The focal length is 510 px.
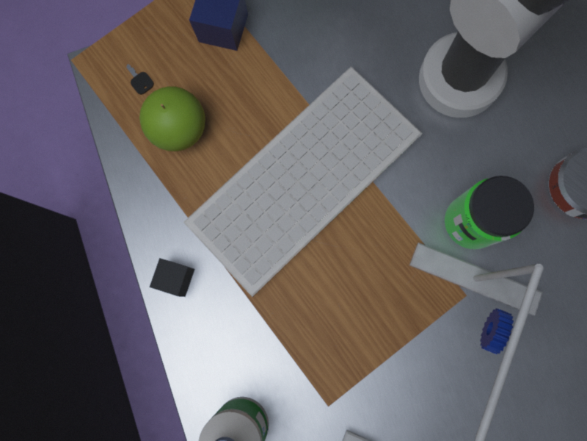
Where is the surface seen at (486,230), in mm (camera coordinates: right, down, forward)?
(204, 10, 540)

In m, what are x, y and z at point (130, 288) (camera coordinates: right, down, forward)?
(-0.448, 0.186, 1.406)

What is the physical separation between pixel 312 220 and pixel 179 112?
0.208 m

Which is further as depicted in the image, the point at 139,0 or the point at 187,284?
the point at 139,0

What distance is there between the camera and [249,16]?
2.339ft

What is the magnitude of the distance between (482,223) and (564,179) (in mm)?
163

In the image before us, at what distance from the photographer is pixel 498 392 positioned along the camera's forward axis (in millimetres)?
433

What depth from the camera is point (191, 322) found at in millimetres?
648

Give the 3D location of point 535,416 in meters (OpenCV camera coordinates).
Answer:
(0.289, 0.234, 0.613)

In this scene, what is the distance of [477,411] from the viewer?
0.616 meters

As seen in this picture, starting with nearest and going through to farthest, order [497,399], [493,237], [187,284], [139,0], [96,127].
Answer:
[497,399] < [493,237] < [187,284] < [96,127] < [139,0]

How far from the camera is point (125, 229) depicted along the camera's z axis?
67.1 cm

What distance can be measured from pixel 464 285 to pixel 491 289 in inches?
1.28

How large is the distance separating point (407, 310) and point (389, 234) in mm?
98

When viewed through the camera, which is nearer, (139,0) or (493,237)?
(493,237)

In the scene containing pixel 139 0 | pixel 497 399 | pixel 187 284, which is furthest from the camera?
pixel 139 0

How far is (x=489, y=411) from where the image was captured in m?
0.432

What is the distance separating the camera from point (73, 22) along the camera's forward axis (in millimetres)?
1544

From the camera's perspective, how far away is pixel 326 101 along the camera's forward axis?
0.668 m

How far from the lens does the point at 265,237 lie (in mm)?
642

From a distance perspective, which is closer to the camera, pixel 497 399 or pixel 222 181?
pixel 497 399

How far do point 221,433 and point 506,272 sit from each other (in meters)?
0.331

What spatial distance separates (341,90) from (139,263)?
1.137ft
